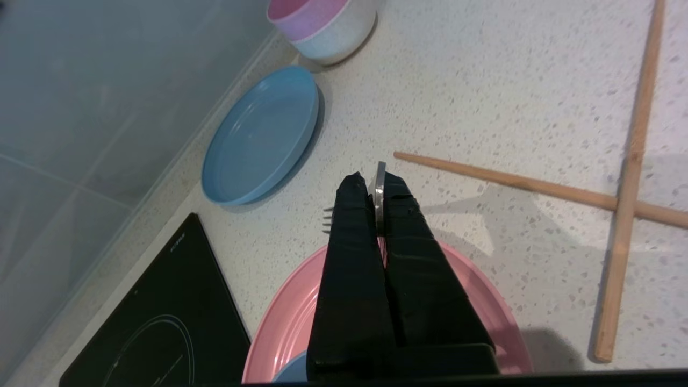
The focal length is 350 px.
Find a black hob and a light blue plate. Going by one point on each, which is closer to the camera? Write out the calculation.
Black hob: pixel (170, 340), depth ≈ 39.8 cm
Light blue plate: pixel (264, 133), depth ≈ 49.4 cm
Comparison: 39.8 < 49.4
Answer: black hob
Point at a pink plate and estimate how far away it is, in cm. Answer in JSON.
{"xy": [282, 335], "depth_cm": 28.5}
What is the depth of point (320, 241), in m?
0.33
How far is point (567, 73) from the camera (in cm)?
25.4
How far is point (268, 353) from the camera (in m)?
0.28
